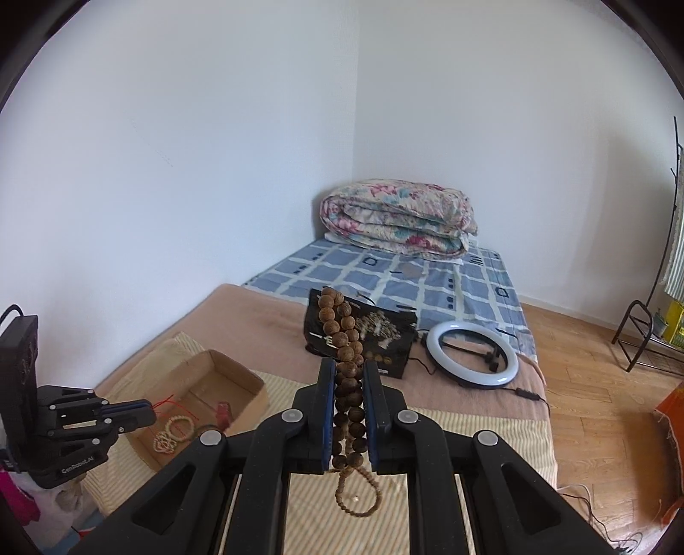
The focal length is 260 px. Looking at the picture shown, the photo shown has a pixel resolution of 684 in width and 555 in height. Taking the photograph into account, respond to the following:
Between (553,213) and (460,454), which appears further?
(553,213)

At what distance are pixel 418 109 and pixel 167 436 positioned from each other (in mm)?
1801

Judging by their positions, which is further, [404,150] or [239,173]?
[404,150]

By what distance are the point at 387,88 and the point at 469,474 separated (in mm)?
1787

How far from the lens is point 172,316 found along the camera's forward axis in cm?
64.0

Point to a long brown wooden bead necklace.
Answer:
(342, 342)

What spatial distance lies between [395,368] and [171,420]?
1.522 ft

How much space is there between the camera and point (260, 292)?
2.638 ft

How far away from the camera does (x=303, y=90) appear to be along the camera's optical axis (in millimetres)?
868

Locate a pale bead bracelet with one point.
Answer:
(179, 426)

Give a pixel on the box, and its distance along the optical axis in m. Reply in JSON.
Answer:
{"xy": [239, 375], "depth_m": 0.471}

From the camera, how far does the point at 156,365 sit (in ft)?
1.602

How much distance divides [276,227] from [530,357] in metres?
1.021

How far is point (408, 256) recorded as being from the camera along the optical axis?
1203mm

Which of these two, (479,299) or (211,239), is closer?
(211,239)

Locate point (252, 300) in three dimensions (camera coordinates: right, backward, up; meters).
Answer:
(-0.277, -0.763, -0.011)

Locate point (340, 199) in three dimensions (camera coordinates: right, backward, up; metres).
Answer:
(-0.018, -1.174, 0.457)

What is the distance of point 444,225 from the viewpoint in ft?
3.560

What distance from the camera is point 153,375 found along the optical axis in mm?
461

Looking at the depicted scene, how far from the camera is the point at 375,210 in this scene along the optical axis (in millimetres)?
1175
